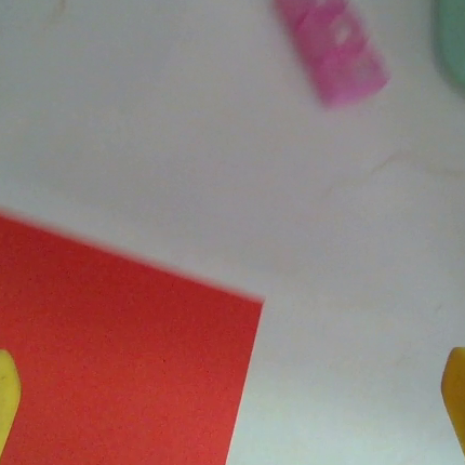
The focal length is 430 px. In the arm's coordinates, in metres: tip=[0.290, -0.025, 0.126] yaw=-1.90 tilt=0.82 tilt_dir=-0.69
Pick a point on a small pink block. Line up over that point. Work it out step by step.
Small pink block: pixel (330, 35)
Spot straight below the gripper: (142, 358)
Offset right in the picture ≈ 0.101 m
Offset up in the picture ≈ 0.184 m
Picture right, in the arm's axes = (cos(yaw), sin(yaw)) = (cos(-1.90), sin(-1.90)) = (-0.323, -0.946)
Picture up, in the arm's axes = (-sin(yaw), cos(yaw)) = (0.946, -0.323)
Move = offset right * picture right + offset up * picture up = 0.101 * (-0.323, -0.946) + 0.184 * (0.946, -0.323) = (0.141, -0.155) m
New position = tip + move = (0.290, -0.025) + (0.141, -0.155) = (0.431, -0.180) m
Distance to move = sqrt(0.141^2 + (-0.155)^2) = 0.210 m
Lined up before moving (within 0.02 m)? 0.210 >= 0.02, so no
